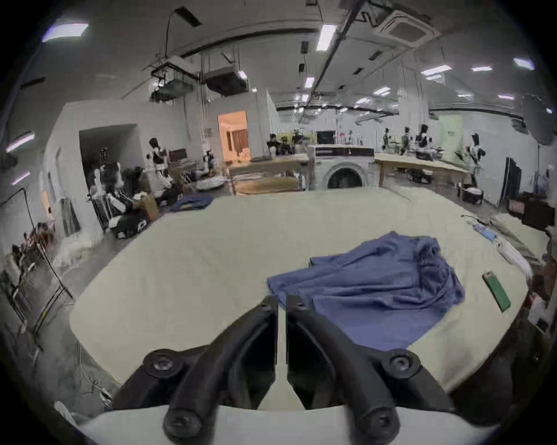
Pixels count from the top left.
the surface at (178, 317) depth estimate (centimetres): 27
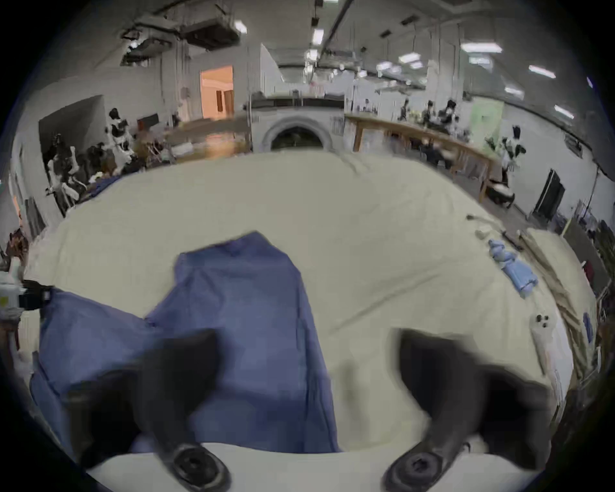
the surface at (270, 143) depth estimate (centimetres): 104
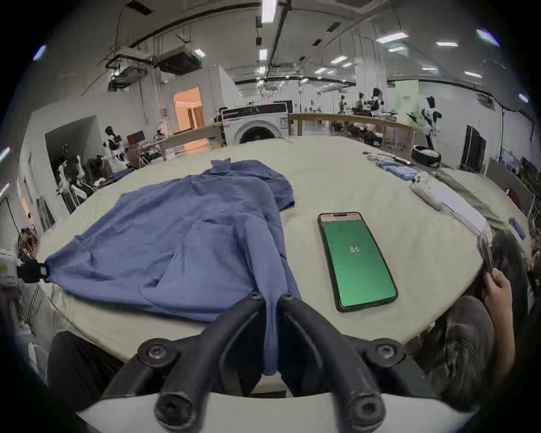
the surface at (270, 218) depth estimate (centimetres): 25
